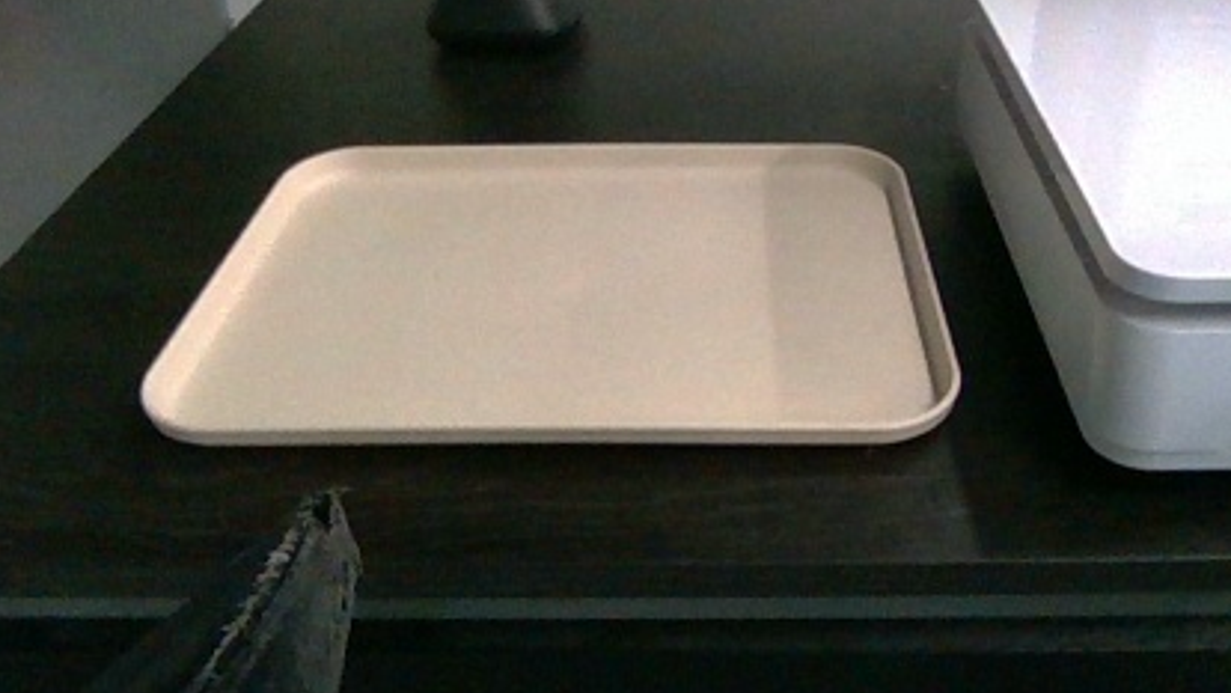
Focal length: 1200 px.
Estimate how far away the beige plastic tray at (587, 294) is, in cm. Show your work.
Physical size ≈ 30.2 cm
Opposite edges: (200, 294), (935, 294)
Apparent size = 935 − 200 = 735 px
Distance = focal length × physical size ÷ apparent size = 1200 × 30.2 ÷ 735 = 49.3 cm
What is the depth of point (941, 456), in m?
0.419
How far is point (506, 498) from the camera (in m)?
0.407
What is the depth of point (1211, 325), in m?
0.364
